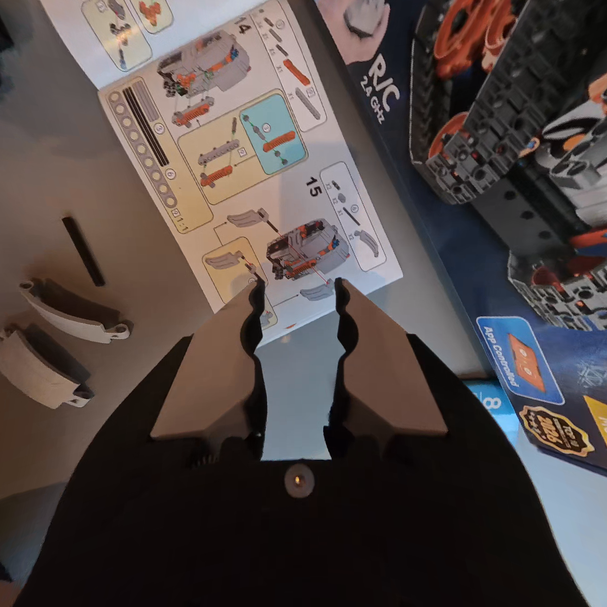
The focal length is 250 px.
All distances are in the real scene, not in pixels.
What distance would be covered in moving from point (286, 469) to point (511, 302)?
13.5 centimetres

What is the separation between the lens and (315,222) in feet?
0.548

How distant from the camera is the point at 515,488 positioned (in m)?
0.052

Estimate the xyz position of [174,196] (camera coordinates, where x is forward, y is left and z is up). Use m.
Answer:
(0.160, 0.081, 0.068)

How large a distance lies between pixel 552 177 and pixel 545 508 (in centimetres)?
24.2

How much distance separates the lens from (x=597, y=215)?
0.088 meters

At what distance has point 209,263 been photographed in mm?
169

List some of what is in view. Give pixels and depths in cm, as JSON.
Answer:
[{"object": "blue toy box", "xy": [492, 164], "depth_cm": 10.5}, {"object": "open instruction booklet", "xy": [229, 157], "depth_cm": 15.8}, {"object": "black axle", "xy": [83, 251], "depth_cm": 16.6}]

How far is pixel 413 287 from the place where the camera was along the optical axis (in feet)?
0.572

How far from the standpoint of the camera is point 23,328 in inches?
6.79

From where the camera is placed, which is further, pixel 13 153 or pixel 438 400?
pixel 13 153

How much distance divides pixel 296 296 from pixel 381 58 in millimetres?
130

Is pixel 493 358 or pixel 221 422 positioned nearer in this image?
pixel 221 422

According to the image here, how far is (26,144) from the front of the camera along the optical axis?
0.525 ft

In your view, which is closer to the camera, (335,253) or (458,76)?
(458,76)

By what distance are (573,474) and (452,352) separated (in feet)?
0.441

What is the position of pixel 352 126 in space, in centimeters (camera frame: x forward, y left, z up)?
(16.1, -3.1, 11.2)

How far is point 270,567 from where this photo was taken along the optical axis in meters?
0.040
